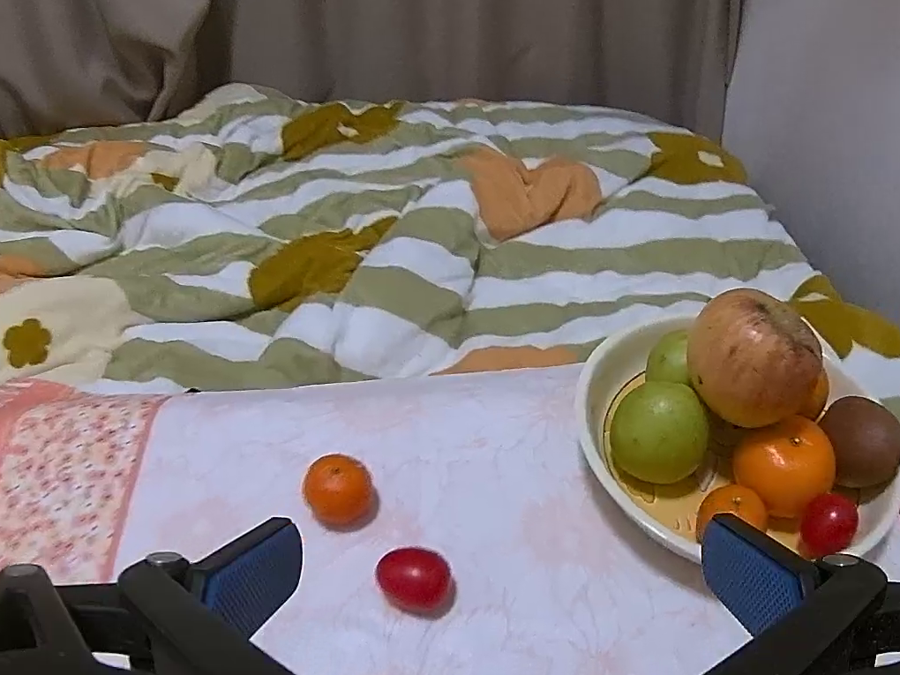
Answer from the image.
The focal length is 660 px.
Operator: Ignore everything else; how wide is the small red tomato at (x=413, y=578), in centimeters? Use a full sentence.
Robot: From the image, the width of the small red tomato at (x=413, y=578) is estimated at 3.4 cm.
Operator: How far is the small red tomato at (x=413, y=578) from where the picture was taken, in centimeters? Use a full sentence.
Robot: The small red tomato at (x=413, y=578) lies at roughly 28.8 cm from the camera.
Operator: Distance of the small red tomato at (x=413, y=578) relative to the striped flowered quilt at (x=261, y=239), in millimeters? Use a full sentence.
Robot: The Euclidean distance from the striped flowered quilt at (x=261, y=239) to the small red tomato at (x=413, y=578) measures 674 mm.
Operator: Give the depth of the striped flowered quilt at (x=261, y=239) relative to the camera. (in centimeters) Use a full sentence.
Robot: The depth of the striped flowered quilt at (x=261, y=239) is 83.5 cm.
